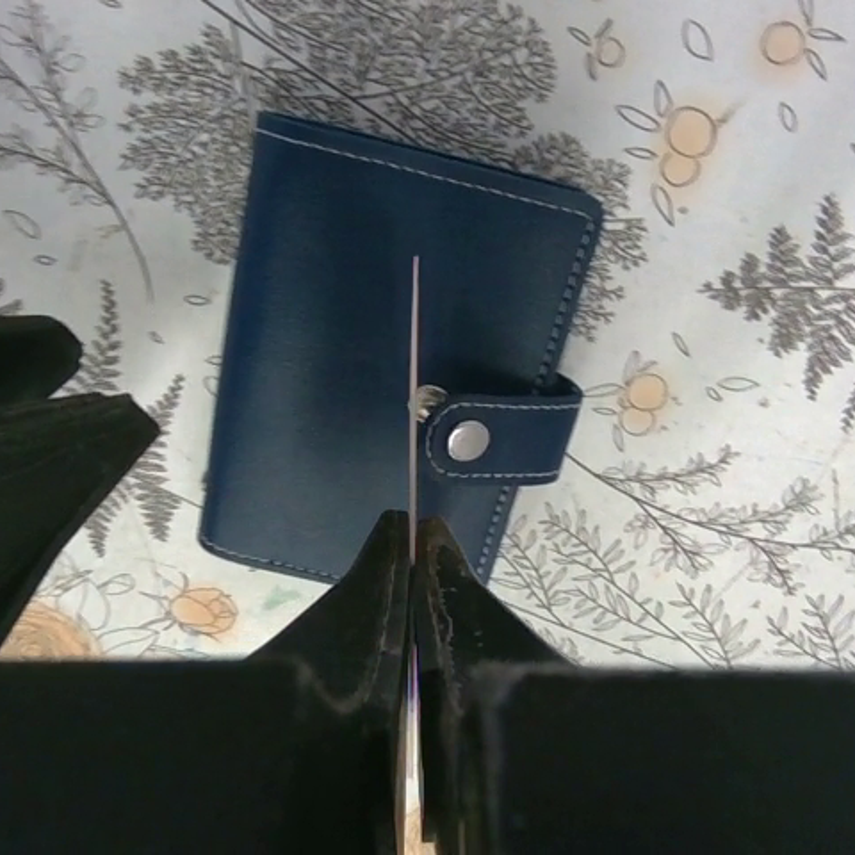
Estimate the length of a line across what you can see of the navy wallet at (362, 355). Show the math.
Physical span: about 8.1 cm
Endpoints: (226, 336), (575, 387)
Span in the image = sqrt((575 - 226)^2 + (387 - 336)^2) = 353 px
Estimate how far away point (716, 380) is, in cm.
18.7
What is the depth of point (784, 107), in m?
0.163
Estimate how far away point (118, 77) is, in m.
0.166
